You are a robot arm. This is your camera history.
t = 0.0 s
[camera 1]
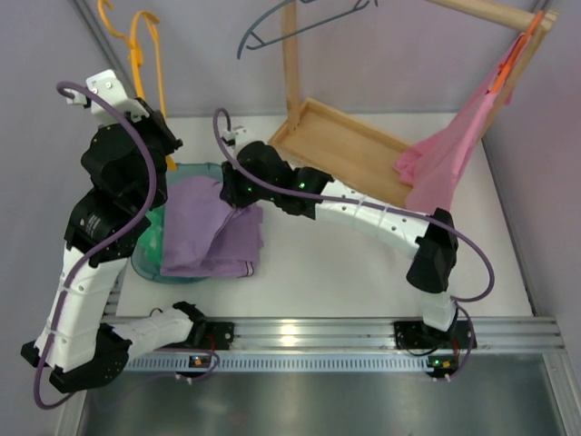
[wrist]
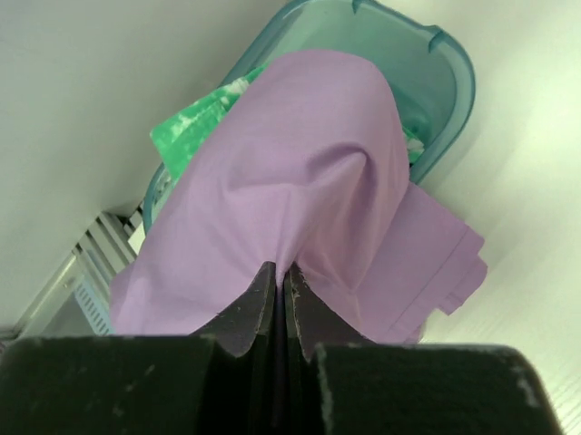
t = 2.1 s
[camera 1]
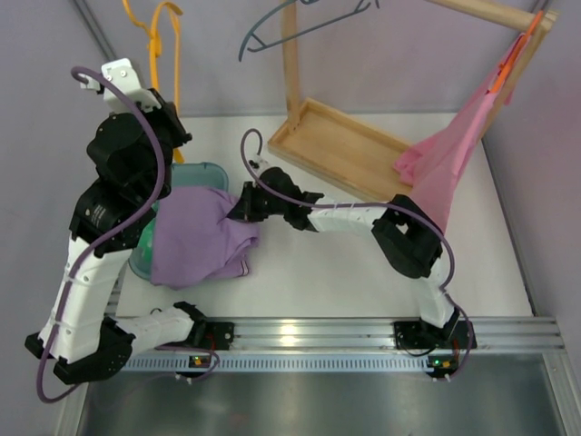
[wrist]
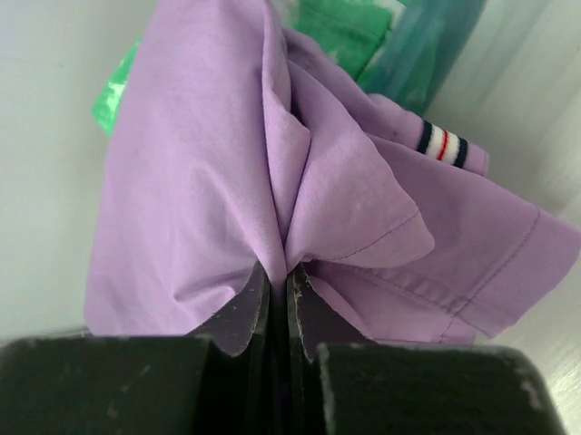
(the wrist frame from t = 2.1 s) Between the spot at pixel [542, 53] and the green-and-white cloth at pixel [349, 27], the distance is 0.102 m.
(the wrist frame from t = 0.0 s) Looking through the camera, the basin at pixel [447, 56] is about 0.318 m away.
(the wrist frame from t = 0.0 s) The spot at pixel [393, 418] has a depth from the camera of 0.029 m.
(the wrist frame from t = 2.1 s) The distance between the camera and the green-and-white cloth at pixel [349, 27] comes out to 0.207 m.
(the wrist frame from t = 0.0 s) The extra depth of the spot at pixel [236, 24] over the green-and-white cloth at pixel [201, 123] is 0.158 m.
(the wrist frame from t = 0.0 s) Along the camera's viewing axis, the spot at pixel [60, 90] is 0.433 m out.
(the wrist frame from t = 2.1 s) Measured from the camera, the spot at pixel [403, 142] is 0.152 m away.
